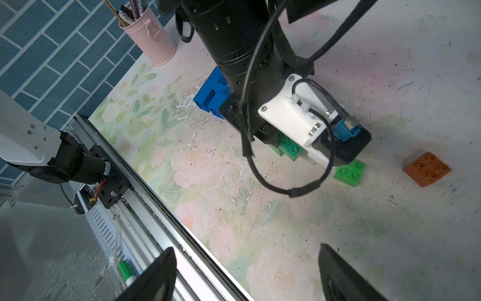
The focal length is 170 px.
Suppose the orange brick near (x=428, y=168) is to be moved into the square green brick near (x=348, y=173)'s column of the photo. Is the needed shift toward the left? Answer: yes
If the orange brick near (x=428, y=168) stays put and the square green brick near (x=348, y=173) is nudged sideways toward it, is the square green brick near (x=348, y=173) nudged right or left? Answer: right
